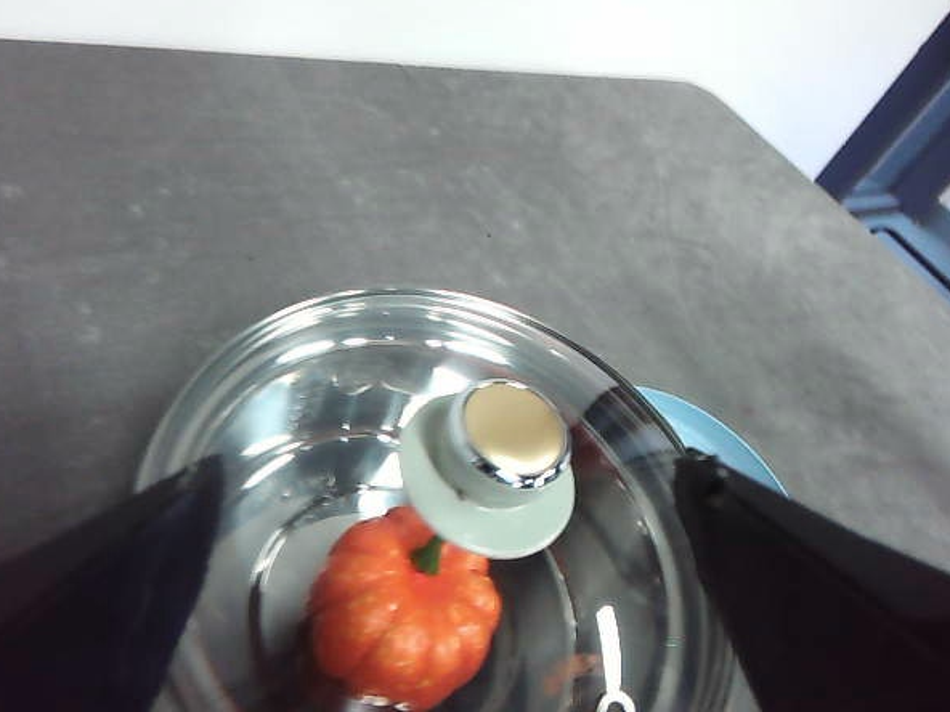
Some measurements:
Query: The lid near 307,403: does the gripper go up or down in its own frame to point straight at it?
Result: Down
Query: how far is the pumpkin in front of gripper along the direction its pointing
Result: Approximately 0.121m
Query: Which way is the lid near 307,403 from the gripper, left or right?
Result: Left
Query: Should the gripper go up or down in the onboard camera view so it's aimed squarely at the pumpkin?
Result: Down
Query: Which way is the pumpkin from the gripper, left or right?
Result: Left
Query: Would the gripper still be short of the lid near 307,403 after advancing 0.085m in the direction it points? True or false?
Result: True
